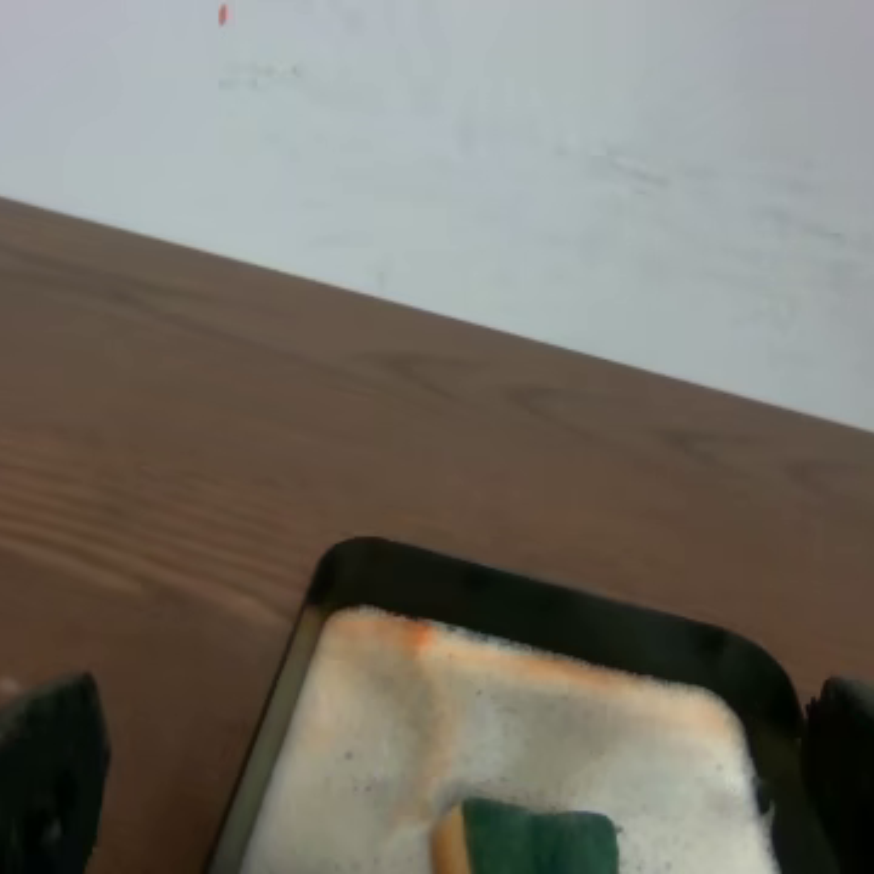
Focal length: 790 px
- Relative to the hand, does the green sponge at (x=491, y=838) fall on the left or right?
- Right
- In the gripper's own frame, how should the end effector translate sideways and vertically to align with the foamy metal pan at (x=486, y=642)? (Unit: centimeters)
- Right by 1.2 cm; down by 14.4 cm
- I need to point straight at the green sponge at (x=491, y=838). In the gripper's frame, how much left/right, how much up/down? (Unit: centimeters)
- Right by 1.0 cm; down by 13.2 cm
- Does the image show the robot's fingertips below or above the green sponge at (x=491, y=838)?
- Above
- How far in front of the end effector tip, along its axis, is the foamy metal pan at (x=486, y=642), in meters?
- Roughly 0.182 m
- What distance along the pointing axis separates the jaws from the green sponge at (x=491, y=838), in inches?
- Roughly 3.2 in
